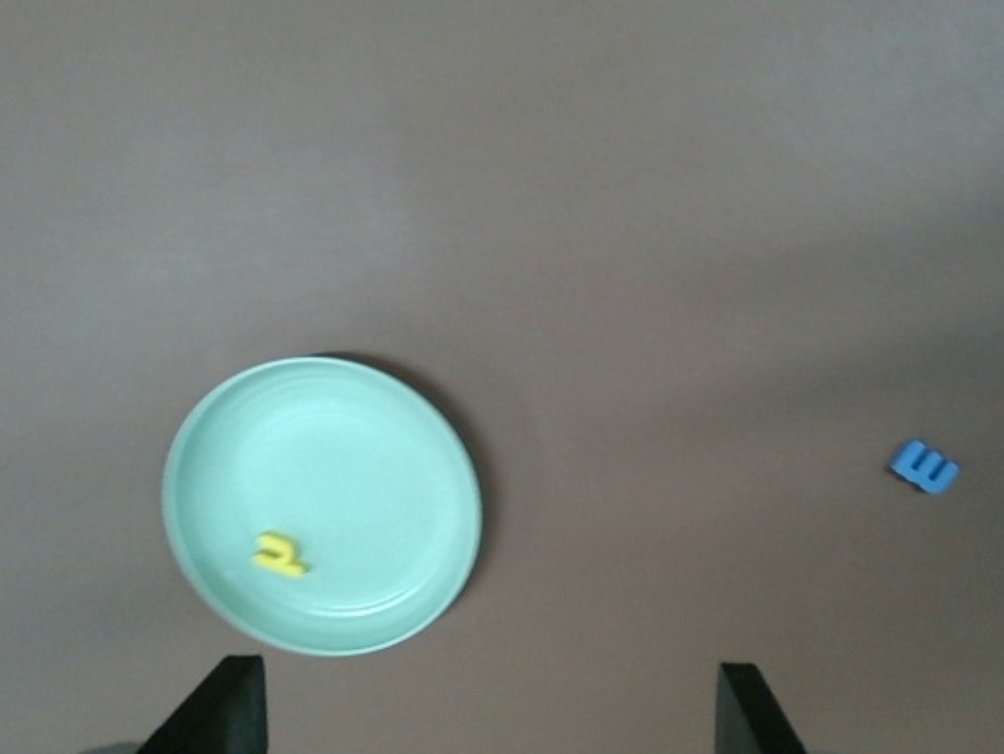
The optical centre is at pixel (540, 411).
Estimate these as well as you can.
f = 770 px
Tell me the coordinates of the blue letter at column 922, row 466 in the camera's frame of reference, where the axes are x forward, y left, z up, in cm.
48.6, -24.4, -3.6
